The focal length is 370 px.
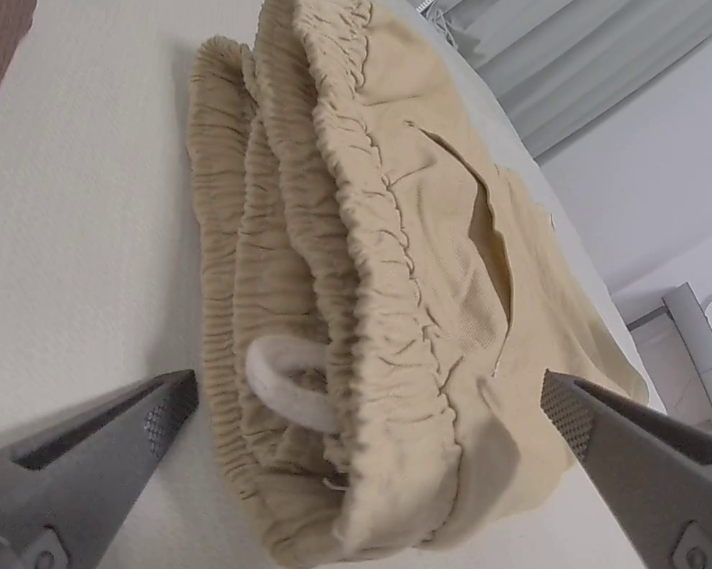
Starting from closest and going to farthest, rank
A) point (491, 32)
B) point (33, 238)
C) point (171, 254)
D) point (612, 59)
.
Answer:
1. point (33, 238)
2. point (171, 254)
3. point (491, 32)
4. point (612, 59)

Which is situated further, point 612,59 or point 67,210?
point 612,59

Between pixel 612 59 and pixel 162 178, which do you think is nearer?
pixel 162 178

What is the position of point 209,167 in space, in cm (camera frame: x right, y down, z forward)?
(-4.3, -3.3, 10.0)

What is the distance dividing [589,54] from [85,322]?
197.3 cm

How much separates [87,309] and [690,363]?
114.29 inches

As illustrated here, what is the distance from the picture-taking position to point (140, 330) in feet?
0.249

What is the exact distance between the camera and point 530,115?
162.5 centimetres

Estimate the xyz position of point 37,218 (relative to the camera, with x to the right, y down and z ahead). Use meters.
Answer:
(-0.068, -0.011, 0.064)

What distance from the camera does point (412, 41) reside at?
0.126m

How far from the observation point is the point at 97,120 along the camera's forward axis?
0.082 meters

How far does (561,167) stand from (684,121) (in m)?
0.775

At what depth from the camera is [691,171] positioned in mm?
1558

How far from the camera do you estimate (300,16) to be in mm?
81

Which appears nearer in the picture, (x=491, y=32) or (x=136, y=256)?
(x=136, y=256)

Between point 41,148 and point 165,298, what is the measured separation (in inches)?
1.86

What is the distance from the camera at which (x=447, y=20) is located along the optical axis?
1.123m

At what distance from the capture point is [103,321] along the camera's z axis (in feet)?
0.230

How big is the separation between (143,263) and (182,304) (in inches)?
0.53

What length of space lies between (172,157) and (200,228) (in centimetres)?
2.4

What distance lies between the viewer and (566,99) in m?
1.561

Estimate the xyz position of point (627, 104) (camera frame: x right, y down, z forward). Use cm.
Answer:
(155.2, -93.7, 162.6)

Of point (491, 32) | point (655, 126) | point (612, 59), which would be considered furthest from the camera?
point (655, 126)
